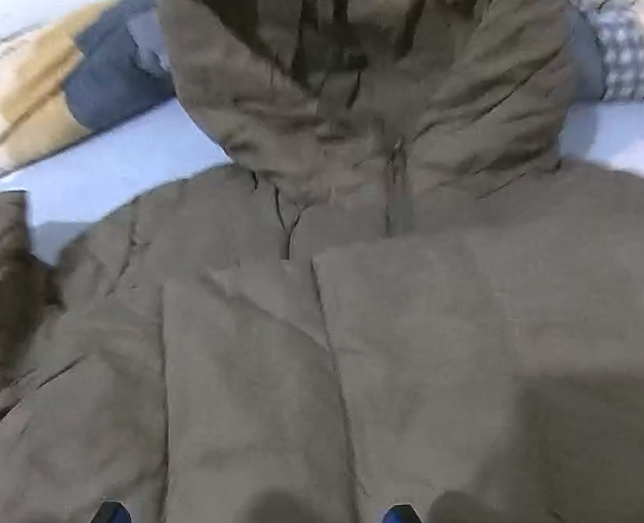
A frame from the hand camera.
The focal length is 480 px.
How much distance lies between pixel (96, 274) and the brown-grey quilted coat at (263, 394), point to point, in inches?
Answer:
About 6.0 in
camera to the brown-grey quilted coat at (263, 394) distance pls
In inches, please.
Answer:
About 7.7 in
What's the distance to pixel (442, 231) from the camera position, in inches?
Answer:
About 10.1 in
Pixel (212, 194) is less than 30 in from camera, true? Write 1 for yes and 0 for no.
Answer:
1
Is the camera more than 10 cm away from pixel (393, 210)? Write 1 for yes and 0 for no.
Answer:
1
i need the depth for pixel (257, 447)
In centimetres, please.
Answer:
About 17.7 cm
